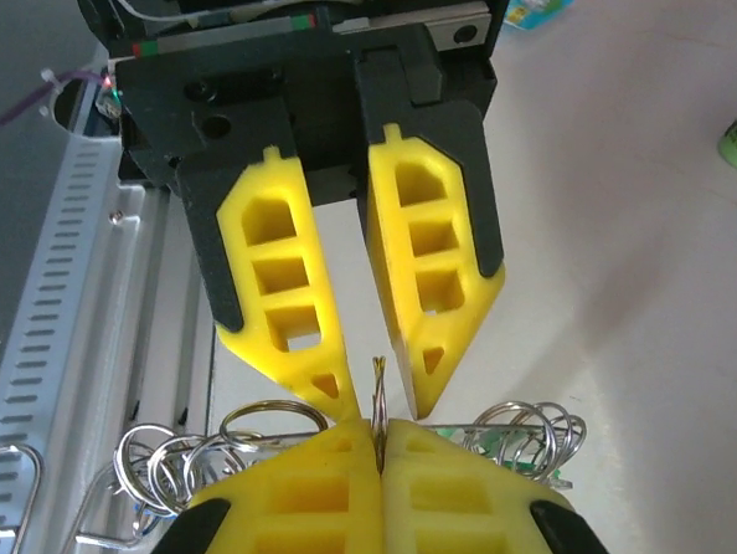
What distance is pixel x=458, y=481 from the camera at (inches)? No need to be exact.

3 inches

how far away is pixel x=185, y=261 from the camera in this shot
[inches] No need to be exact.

14 inches

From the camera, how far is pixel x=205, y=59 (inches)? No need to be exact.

4 inches

